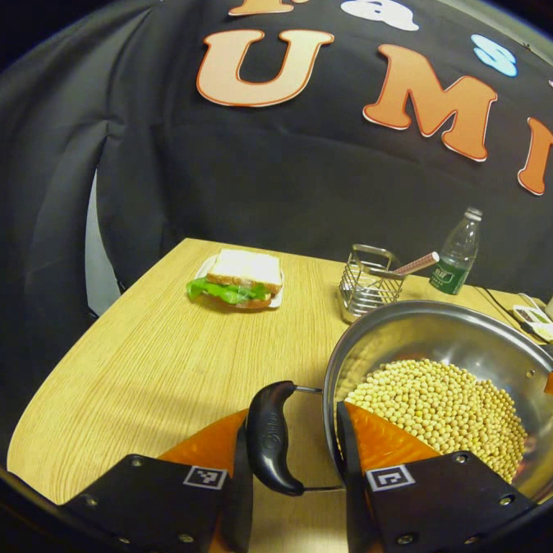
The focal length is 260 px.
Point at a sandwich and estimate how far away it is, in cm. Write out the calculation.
Pixel: (241, 281)
Edges: (207, 272), (282, 286)
Apparent size = √((282 - 207)² + (286 - 272)²) = 76 px
Physical size ≈ 10.1 cm
Distance from the camera = focal length · physical size / apparent size = 260 · 10.1 / 76 = 34.6 cm
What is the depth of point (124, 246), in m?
0.61
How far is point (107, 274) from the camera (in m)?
0.64
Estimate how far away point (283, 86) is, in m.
0.45
